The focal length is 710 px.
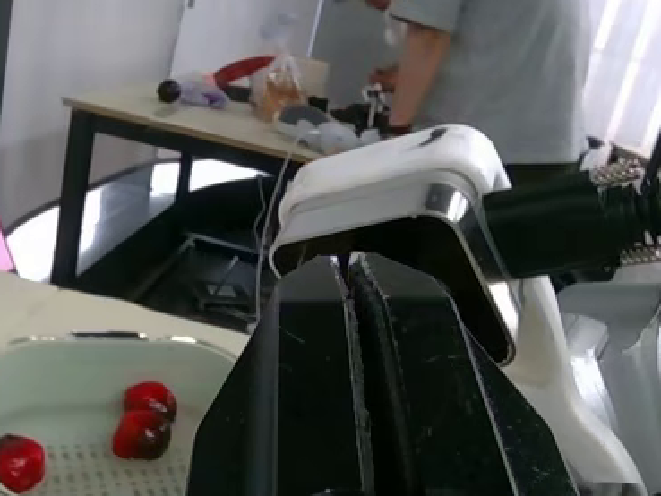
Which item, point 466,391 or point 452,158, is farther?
point 452,158

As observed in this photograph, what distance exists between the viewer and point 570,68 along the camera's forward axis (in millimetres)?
1160

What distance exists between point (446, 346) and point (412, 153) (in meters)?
0.075

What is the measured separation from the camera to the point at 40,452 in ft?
1.122

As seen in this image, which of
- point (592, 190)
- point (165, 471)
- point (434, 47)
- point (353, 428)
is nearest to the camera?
point (353, 428)

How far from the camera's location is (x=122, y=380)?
1.379ft

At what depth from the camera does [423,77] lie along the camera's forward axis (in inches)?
45.17

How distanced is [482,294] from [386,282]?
2.30 inches

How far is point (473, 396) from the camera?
0.066m

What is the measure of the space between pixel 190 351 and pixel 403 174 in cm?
32.1

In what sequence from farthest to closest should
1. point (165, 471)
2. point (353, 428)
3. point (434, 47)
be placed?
point (434, 47) > point (165, 471) > point (353, 428)

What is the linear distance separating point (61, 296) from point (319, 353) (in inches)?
23.53

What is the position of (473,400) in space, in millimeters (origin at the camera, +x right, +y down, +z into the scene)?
(13, 14, 66)

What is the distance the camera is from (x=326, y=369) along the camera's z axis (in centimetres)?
6.7

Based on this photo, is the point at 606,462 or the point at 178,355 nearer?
the point at 606,462

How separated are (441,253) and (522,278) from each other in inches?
0.89

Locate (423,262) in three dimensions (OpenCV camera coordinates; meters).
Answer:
(0.018, 0.003, 0.138)

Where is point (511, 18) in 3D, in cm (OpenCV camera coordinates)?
(28.0, -35.7, 110.4)

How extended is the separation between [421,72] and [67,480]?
3.040ft

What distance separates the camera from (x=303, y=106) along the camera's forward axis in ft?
5.116

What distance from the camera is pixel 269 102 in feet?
5.434

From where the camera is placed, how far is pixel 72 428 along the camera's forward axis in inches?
15.81

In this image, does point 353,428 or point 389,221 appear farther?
point 389,221
